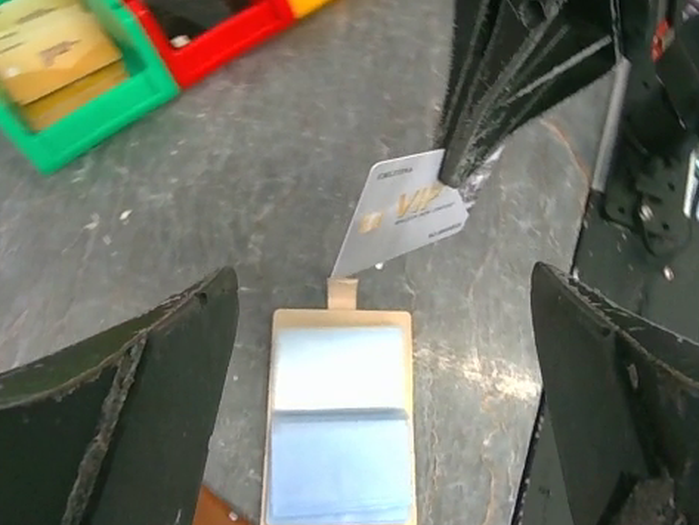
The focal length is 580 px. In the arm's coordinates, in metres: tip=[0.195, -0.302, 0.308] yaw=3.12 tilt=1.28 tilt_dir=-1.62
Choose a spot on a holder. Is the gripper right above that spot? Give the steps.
Holder: pixel (340, 423)
Spot straight below the gripper: (352, 392)
Offset right in the picture: about -0.008 m
Offset up in the picture: about -0.021 m
Picture right, in the arm's axes = (cos(yaw), sin(yaw)) = (cos(3.12), sin(3.12)) = (-1.000, 0.022)
Picture up, in the arm's axes = (-sin(yaw), cos(yaw)) = (-0.022, -1.000)
Move = offset right * picture right + offset up * picture up = -0.008 * (-1.000, 0.022) + (-0.021) * (-0.022, -1.000) = (0.008, 0.021) m
New position = tip + move = (0.195, -0.302) + (0.008, 0.021) = (0.203, -0.281) m
Length of the move = sqrt(0.008^2 + 0.021^2) = 0.022 m
Lined up (within 0.02 m)? 0.022 >= 0.02, so no
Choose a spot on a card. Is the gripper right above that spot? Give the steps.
Card: pixel (404, 219)
Spot straight below the gripper: (352, 392)
Offset right in the picture: about 0.014 m
Offset up in the picture: about 0.044 m
Picture right, in the arm's axes = (cos(yaw), sin(yaw)) = (cos(3.12), sin(3.12)) = (-1.000, 0.022)
Picture up, in the arm's axes = (-sin(yaw), cos(yaw)) = (-0.022, -1.000)
Move = offset right * picture right + offset up * picture up = 0.014 * (-1.000, 0.022) + 0.044 * (-0.022, -1.000) = (-0.015, -0.044) m
New position = tip + move = (0.195, -0.302) + (-0.015, -0.044) = (0.180, -0.346) m
Length of the move = sqrt((-0.015)^2 + (-0.044)^2) = 0.046 m
Lined up (within 0.02 m)? 0.046 >= 0.02, so no
